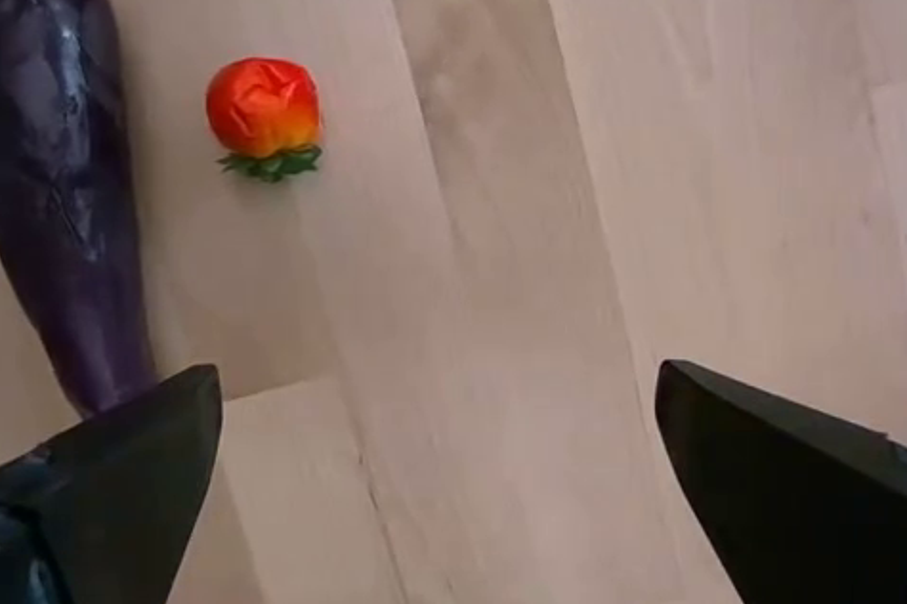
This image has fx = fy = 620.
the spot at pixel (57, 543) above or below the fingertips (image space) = below
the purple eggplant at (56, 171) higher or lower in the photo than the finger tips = higher
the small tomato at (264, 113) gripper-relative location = 1.7 in to the left; 1.6 in up; 3.2 in forward
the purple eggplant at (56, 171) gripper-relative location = 3.9 in to the left; 1.0 in up; 2.9 in forward
